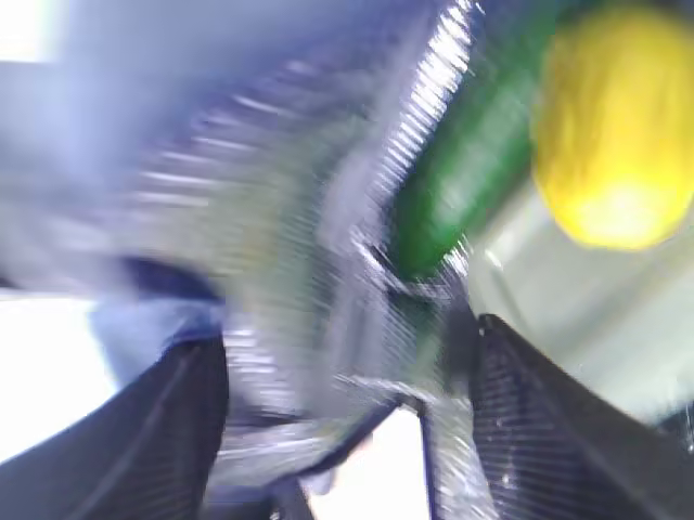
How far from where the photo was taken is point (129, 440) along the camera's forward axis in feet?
0.240

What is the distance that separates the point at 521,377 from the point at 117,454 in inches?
2.51

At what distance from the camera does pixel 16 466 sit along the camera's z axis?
6.7 cm

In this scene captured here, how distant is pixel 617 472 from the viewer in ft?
0.211

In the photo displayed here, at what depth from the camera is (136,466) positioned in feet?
0.233

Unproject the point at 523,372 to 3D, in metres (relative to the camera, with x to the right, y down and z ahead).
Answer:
(0.030, 0.023, 0.092)

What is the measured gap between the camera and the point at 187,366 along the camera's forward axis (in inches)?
3.71

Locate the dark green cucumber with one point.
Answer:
(467,173)

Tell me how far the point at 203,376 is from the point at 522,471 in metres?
0.059

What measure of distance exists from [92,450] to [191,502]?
0.033 m

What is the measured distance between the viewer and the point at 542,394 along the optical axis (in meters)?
0.085

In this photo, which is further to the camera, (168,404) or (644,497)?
(168,404)

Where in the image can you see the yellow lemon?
[613, 129]

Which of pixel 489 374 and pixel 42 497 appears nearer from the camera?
pixel 42 497

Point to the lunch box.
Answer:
(576, 315)

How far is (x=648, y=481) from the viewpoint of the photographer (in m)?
0.062

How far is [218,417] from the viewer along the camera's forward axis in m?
0.111

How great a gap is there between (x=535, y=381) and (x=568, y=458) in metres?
0.018

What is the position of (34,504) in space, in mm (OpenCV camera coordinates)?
(-34, 29, 58)
